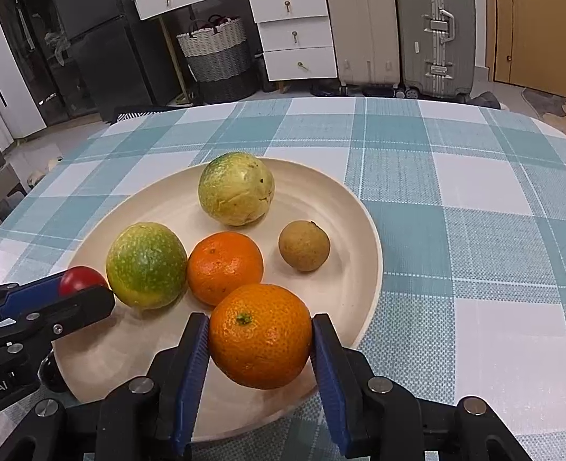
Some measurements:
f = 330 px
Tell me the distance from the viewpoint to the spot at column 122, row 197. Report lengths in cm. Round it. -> 29 cm or so.
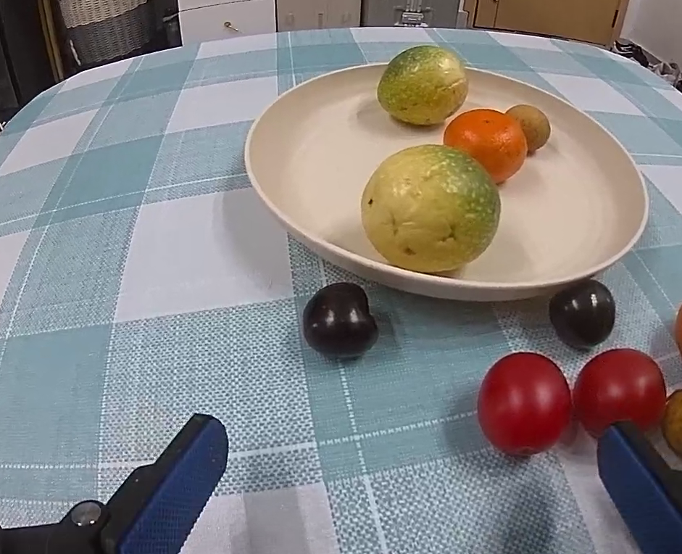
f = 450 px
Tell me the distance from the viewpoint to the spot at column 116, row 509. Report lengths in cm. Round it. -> 7 cm or so.
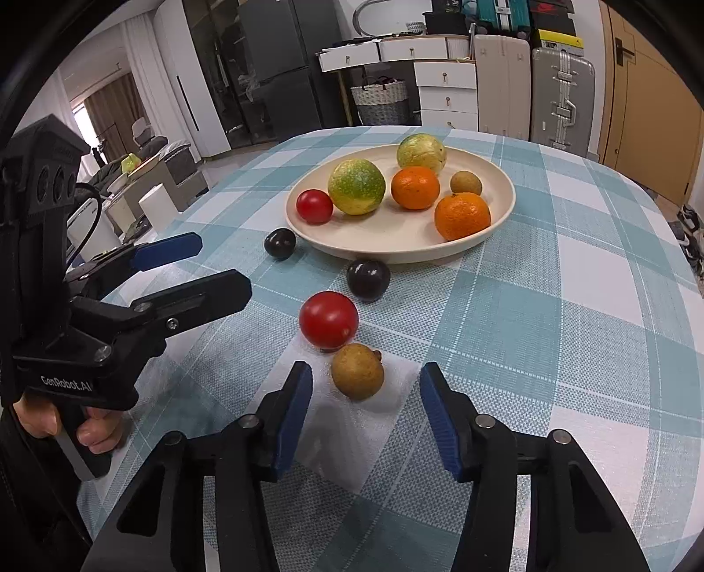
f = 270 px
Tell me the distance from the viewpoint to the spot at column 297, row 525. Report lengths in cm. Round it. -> 9 cm or so.
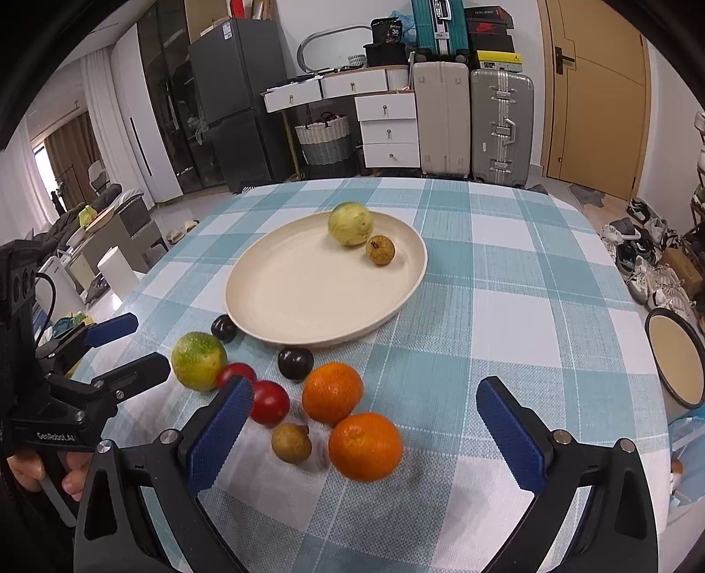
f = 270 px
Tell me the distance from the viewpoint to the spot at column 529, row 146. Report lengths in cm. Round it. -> 111 cm or so.
